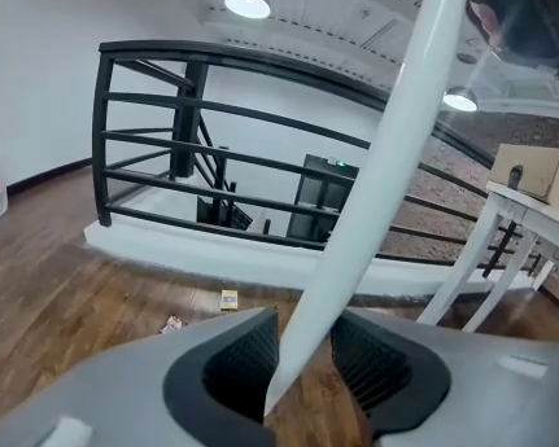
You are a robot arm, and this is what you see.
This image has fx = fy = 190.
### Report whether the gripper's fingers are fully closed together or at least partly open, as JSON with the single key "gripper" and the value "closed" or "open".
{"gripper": "open"}

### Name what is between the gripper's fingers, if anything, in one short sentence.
A long white pole is between the gripper's fingers.

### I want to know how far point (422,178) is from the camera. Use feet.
Approximately 13.1 ft.

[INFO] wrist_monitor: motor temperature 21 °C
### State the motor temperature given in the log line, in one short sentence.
The motor temperature is 21 °C.

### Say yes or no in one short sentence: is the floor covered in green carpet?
No, the floor is brown wood.

